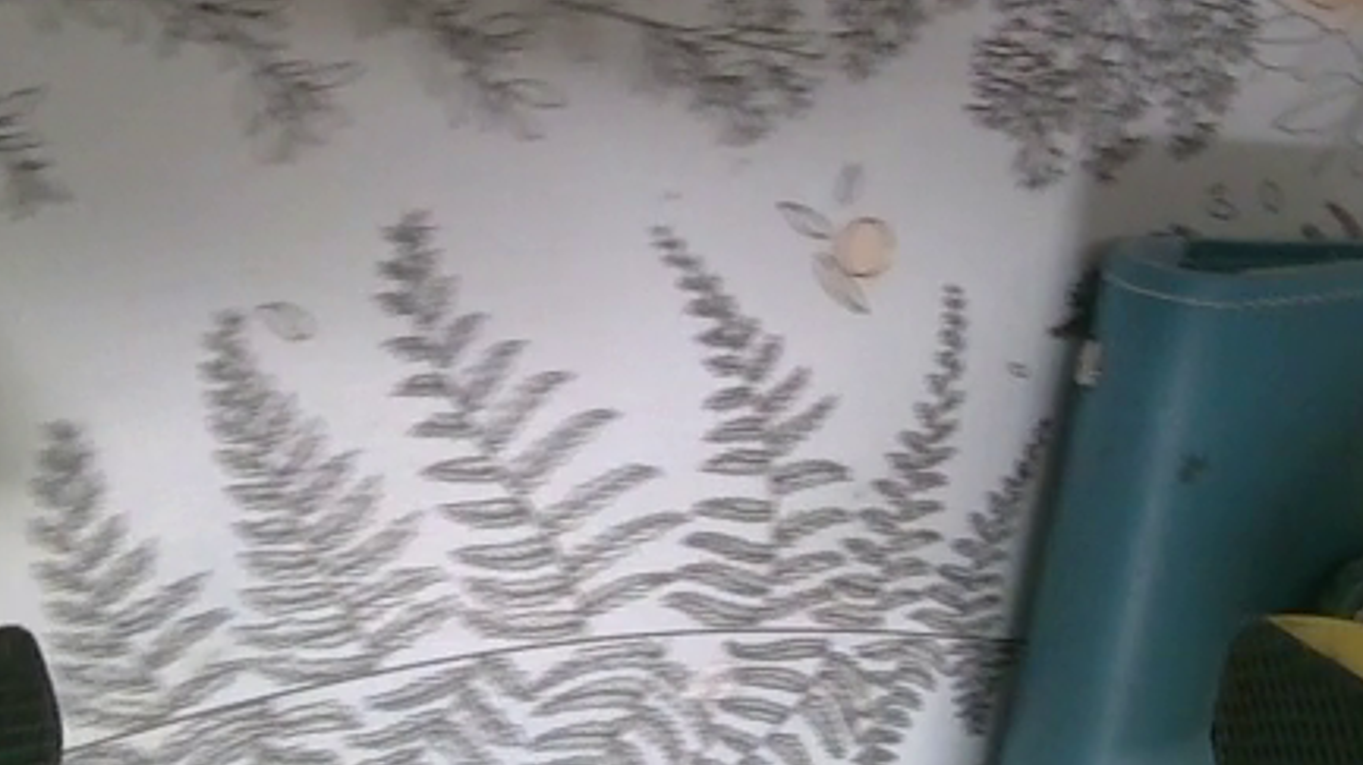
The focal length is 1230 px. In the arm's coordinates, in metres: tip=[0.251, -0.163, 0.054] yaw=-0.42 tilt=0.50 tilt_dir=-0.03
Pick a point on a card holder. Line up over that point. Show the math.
Card holder: pixel (1229, 549)
Spot straight below the gripper: (448, 462)
Gap right in the image ≈ 0.096 m
Gap up in the image ≈ -0.025 m
Image right, in the arm's axes = (cos(yaw), sin(yaw)) = (cos(-0.42), sin(-0.42)) = (0.913, -0.408)
Image up, in the arm's axes = (-sin(yaw), cos(yaw)) = (0.408, 0.913)
Move = gap right * image right + gap up * image up = 0.096 * (0.913, -0.408) + (-0.025) * (0.408, 0.913) = (0.077, -0.062) m
Target = tip + move = (0.251, -0.163) + (0.077, -0.062) = (0.328, -0.225) m
Distance to move = sqrt(0.077^2 + (-0.062)^2) = 0.099 m
Lined up to begin with (within 0.02 m)? 0.099 >= 0.02, so no
